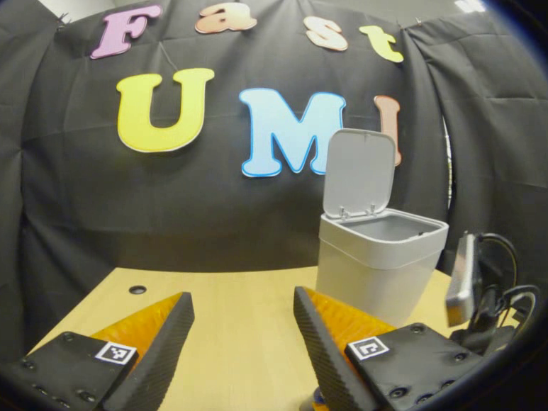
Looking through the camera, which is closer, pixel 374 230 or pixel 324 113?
pixel 374 230

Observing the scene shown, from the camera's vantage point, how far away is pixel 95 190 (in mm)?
613

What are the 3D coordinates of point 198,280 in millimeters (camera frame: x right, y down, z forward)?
(-245, 290, 694)

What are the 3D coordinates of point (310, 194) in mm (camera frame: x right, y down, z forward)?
(129, -43, 796)

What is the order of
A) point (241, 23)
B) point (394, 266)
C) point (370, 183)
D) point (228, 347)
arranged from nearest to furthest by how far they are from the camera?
point (394, 266) < point (228, 347) < point (370, 183) < point (241, 23)

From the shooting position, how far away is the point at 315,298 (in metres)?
0.136

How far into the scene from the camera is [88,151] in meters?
0.580

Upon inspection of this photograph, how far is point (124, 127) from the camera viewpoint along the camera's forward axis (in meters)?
0.600

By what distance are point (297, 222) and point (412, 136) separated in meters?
0.729

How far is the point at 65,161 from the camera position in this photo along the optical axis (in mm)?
557

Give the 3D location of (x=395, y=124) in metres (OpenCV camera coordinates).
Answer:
(0.549, -0.383, 0.831)

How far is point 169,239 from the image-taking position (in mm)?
712

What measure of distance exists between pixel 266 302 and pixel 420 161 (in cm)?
96.9

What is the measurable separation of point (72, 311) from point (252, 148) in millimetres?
806

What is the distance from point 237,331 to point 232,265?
34.5 cm

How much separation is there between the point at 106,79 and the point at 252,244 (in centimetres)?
90.4

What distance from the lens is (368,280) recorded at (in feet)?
1.051

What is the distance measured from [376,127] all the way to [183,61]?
0.805 meters

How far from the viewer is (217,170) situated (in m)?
0.712

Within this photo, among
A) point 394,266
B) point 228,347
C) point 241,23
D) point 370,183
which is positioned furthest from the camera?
point 241,23

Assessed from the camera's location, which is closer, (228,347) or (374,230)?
(228,347)

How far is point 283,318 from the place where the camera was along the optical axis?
522 millimetres

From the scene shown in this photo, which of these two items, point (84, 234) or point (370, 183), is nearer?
point (370, 183)
